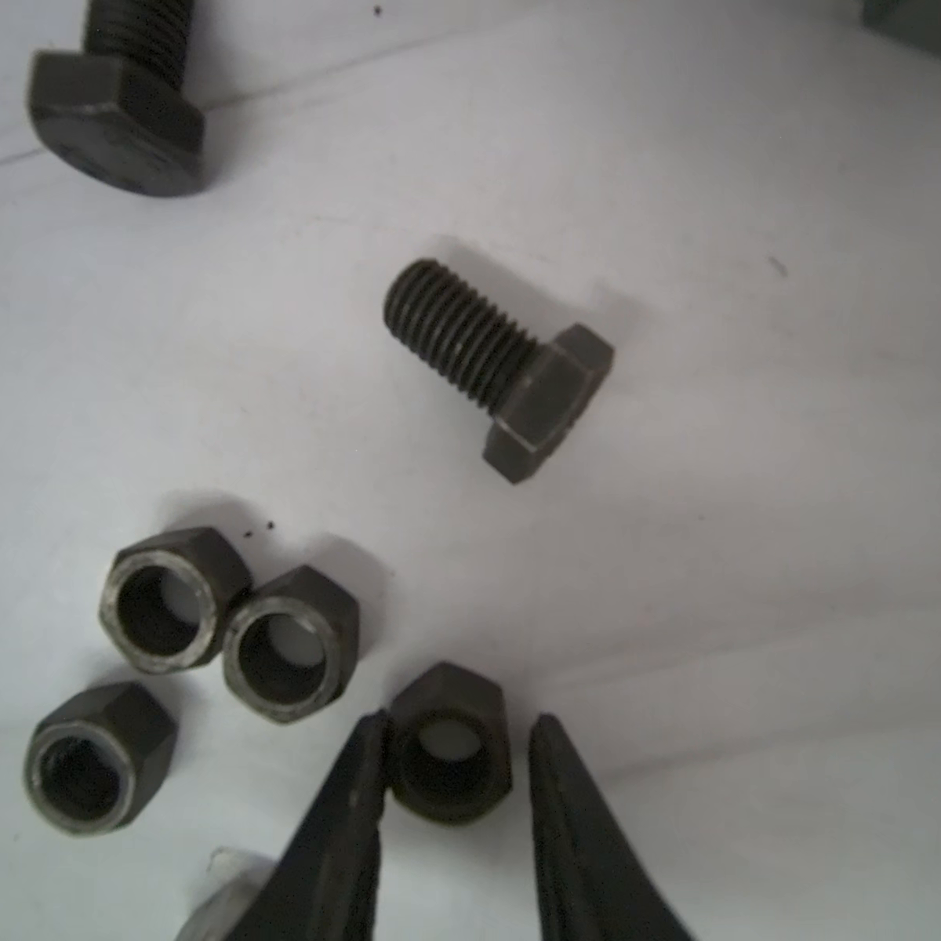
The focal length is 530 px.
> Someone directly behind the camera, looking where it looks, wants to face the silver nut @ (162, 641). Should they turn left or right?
left
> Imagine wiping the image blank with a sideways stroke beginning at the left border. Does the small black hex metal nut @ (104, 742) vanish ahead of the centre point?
yes
